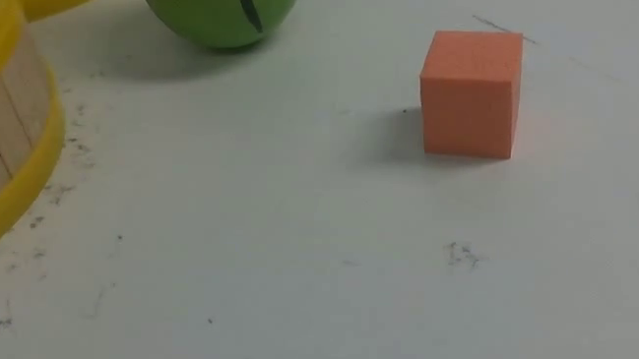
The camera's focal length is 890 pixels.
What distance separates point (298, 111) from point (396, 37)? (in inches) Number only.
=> 2.7
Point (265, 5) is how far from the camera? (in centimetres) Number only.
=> 41.0
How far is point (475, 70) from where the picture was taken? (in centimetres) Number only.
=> 33.6
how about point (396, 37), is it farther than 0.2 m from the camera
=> yes
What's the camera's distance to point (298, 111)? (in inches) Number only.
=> 15.5
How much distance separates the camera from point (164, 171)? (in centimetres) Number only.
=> 37.3
